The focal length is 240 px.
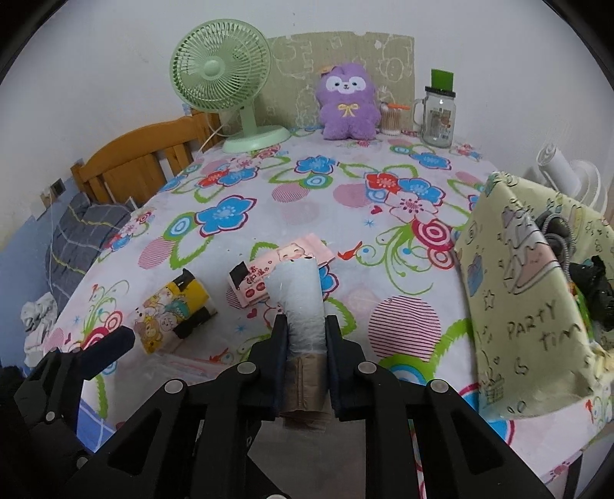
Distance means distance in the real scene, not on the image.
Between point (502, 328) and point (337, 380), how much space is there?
0.107m

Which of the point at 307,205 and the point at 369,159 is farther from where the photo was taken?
the point at 369,159

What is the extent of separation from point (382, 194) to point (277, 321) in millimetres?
244

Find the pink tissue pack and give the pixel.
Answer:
[261, 271]

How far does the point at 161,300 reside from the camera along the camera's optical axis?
17.3cm

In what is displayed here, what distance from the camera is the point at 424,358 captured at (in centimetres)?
14.2

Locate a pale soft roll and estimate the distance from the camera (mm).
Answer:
[301, 303], 115 mm

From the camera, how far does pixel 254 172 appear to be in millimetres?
381

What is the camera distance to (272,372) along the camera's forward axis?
7.7 centimetres

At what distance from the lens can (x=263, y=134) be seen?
19.59 inches

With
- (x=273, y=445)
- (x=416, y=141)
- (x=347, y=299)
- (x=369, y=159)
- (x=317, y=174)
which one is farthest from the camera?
(x=416, y=141)

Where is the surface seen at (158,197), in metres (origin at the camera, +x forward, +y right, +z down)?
(0.380, -0.283, -0.127)

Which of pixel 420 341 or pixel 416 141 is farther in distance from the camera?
pixel 416 141

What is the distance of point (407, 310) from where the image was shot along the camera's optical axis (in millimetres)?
170

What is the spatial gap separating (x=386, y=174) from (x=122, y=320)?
1.314 ft

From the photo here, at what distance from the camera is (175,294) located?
0.176 metres

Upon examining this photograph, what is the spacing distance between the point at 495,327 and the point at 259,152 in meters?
0.500

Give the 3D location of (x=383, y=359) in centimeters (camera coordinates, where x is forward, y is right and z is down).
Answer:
(14.7, 5.4, 6.6)

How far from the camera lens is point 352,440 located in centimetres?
11.2
